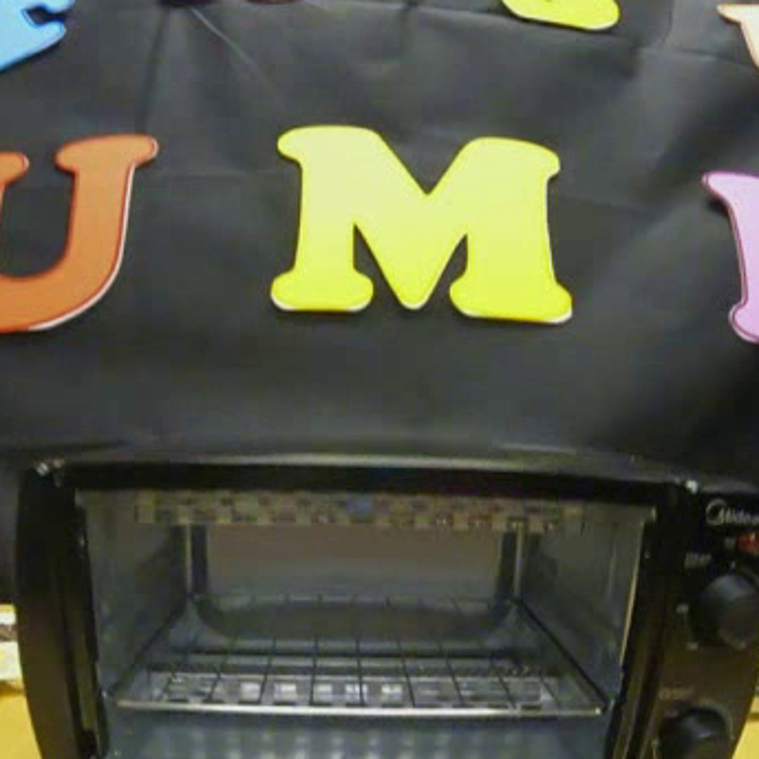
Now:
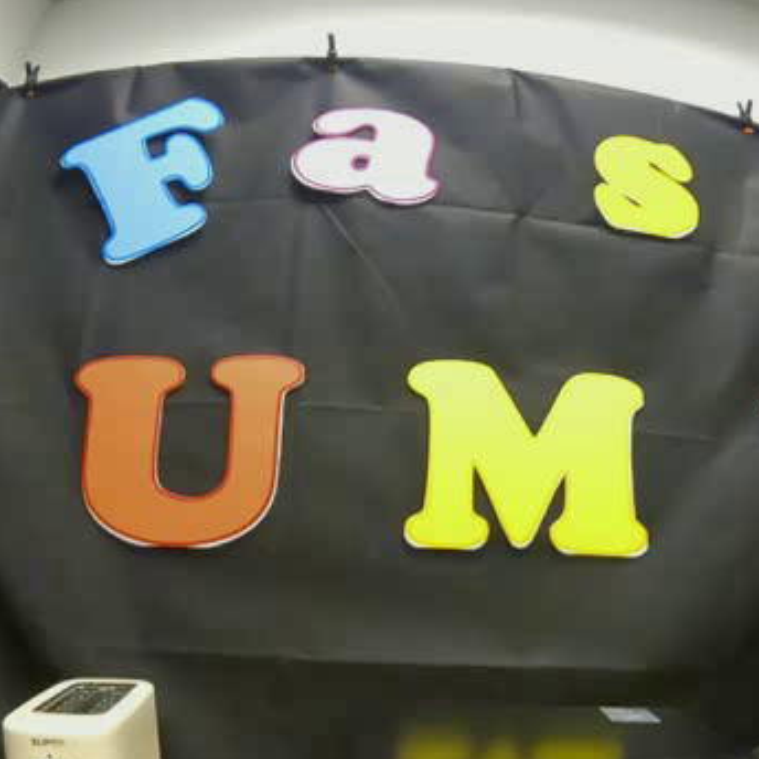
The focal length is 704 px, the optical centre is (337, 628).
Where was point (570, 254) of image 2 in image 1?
[470, 37]
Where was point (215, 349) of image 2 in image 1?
[61, 138]
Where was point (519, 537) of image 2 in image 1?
[411, 296]
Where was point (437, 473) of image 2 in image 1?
[311, 231]
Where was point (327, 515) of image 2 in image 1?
[182, 283]
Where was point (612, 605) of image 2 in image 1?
[531, 377]
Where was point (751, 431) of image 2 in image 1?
[691, 205]
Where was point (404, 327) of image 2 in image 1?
[276, 102]
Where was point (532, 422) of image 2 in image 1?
[425, 181]
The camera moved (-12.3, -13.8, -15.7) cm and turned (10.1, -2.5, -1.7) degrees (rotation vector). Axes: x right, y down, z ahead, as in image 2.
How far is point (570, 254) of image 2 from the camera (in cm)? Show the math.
In image 1: (470, 37)
Lens distortion: too large to triangulate
Depth by eye ≈ 87.0 cm
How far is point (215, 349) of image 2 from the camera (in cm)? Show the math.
In image 1: (61, 138)
Lens distortion: too large to triangulate
Depth by eye ≈ 89.9 cm
